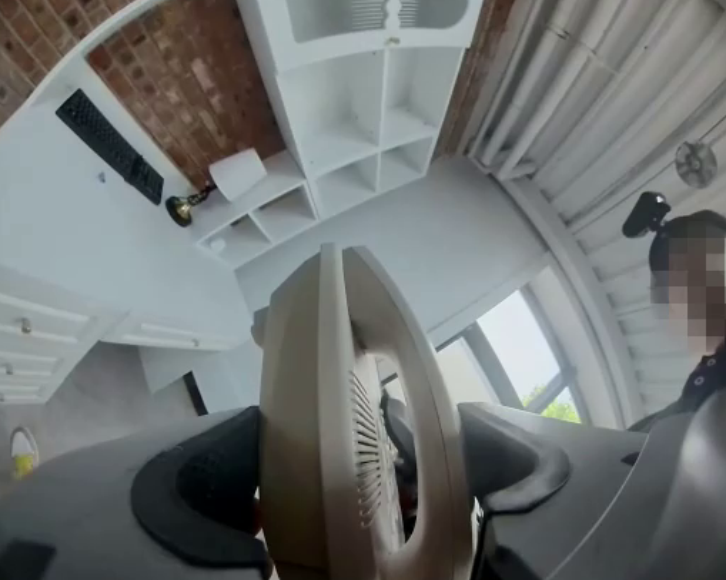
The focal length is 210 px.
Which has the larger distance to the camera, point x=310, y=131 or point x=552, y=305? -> point x=552, y=305
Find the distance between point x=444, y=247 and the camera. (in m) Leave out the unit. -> 1.4
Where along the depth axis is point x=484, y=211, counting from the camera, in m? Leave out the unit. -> 1.4
